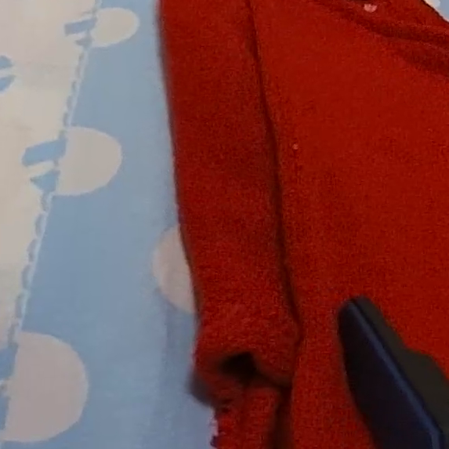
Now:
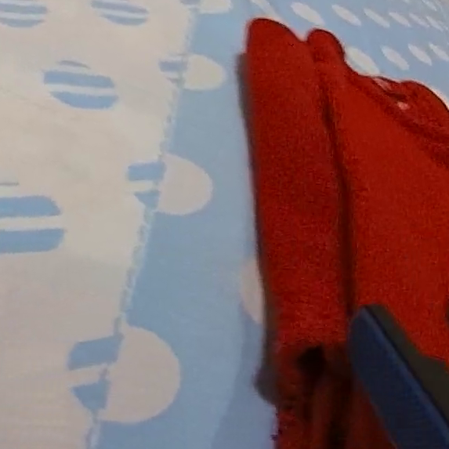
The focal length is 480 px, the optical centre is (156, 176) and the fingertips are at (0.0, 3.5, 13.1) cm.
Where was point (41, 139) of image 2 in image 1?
out of view
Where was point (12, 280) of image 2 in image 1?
out of view
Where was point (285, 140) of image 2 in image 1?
[204, 78]
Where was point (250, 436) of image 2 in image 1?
[180, 445]
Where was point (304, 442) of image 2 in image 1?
out of view
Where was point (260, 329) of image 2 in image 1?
[186, 314]
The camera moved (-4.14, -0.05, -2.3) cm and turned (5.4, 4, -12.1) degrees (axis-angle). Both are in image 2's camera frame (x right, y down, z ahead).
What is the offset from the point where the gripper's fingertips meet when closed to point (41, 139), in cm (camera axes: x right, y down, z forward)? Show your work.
In image 1: out of view, so can't triangulate
Depth by eye ≈ 16.3 cm
Right of the camera = (x - centre x) * depth / focal length = (41 - 156) * 16.3 / 480 = -3.9 cm
Down from the camera = (y - centre y) * depth / focal length = (139 - 176) * 16.3 / 480 = -1.3 cm
From the fingertips = (right, down, depth) - fingertips = (-3.9, -1.3, 16.3) - (0.0, 3.5, 13.1) = (-3.9, -4.8, 3.2) cm
Between the fingers? no
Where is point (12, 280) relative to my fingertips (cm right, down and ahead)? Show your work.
In image 1: out of view, so can't triangulate
Depth by eye ≈ 12.5 cm
Right of the camera ≈ -3.9 cm
Down from the camera ≈ 2.8 cm
From the fingertips = (right, down, depth) - fingertips = (-3.9, 2.8, 12.5) - (0.0, 3.5, 13.1) = (-3.9, -0.7, -0.6) cm
Between the fingers? maybe
